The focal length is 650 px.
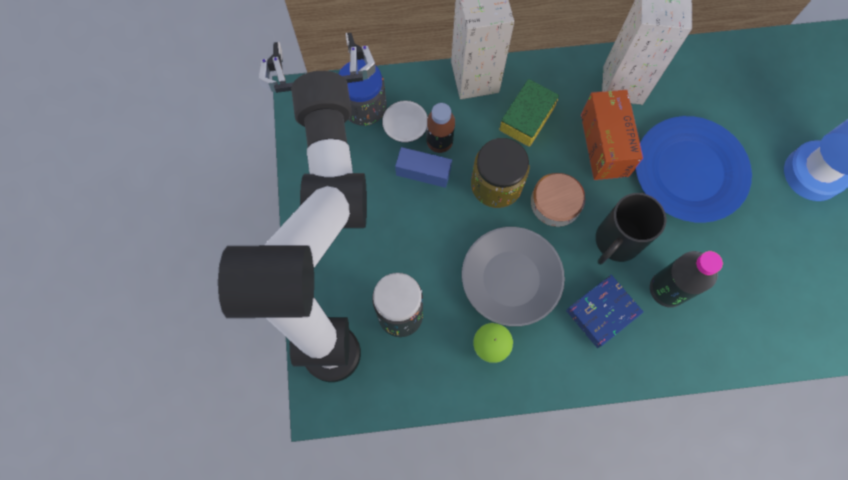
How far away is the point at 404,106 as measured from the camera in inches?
44.57

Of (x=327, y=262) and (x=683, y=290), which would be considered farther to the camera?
(x=327, y=262)

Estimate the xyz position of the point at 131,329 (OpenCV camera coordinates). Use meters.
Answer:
(-0.839, 0.257, 1.869)

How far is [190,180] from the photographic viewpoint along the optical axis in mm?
2006

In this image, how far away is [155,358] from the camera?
1844mm

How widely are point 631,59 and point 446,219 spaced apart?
1.274ft

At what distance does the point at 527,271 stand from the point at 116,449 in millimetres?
1337

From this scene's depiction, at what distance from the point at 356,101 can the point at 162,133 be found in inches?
48.43

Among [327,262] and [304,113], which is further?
[327,262]

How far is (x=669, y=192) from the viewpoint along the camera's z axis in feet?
3.597

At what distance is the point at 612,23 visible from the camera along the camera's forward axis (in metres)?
1.750

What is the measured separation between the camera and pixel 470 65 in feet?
3.460

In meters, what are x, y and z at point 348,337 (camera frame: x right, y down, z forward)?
(-0.106, 0.137, 0.913)

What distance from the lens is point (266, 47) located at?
2148 mm

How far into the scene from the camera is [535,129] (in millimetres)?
1094

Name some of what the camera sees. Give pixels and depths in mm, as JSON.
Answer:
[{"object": "mug", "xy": [635, 223], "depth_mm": 1075}, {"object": "box", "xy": [646, 46], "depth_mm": 993}]

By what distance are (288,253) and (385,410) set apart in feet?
1.618

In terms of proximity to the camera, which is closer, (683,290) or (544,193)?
(683,290)
